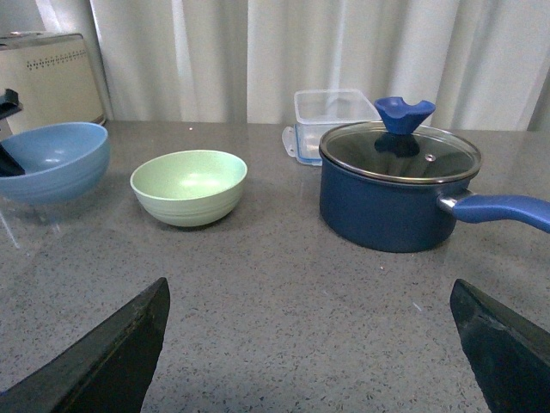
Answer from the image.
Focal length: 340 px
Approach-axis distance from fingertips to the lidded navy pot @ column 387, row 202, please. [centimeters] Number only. 21.0
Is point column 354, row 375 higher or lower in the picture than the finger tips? lower
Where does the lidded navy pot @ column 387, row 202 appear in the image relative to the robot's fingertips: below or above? above
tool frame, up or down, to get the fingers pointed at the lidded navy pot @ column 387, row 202 down
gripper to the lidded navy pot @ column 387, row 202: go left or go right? right
